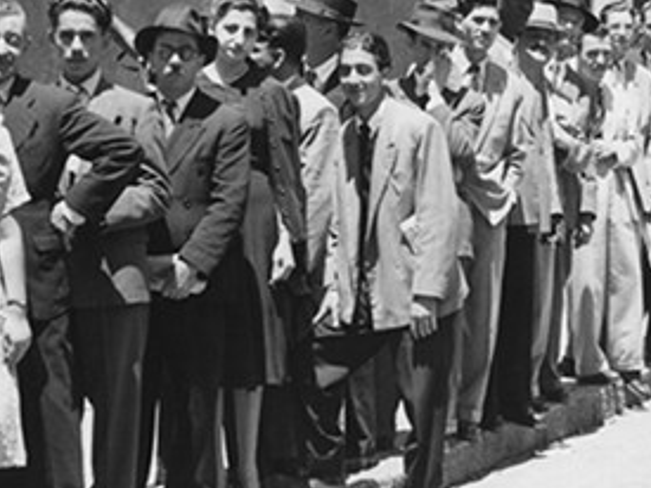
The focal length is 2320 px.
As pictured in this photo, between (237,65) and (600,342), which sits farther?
(600,342)

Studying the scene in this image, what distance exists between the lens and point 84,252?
338 inches

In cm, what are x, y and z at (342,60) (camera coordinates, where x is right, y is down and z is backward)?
(7, -77, -977)

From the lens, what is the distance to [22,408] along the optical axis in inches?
333

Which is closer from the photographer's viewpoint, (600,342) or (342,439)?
(342,439)

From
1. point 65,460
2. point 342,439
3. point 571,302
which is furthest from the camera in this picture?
point 571,302

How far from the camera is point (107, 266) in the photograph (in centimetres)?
860

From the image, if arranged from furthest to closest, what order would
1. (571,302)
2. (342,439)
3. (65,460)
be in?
(571,302) → (342,439) → (65,460)

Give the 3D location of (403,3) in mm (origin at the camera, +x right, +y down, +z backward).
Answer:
(646, -1984, -19139)

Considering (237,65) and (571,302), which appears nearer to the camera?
(237,65)

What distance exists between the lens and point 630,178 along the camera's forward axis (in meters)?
13.0

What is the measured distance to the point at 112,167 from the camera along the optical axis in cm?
840

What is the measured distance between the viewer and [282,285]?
956 cm

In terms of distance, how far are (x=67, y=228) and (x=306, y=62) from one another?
219 cm

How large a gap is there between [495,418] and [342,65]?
8.35 feet

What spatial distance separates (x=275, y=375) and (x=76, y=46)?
1.68 meters

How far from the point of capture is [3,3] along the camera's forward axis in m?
8.23

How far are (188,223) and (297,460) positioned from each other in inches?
53.8

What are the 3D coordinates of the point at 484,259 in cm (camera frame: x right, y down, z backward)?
(76, 7, -1112)

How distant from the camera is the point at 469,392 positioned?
11191 mm

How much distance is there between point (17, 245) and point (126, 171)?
70 cm

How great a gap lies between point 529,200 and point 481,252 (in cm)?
60

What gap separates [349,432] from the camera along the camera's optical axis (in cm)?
1056
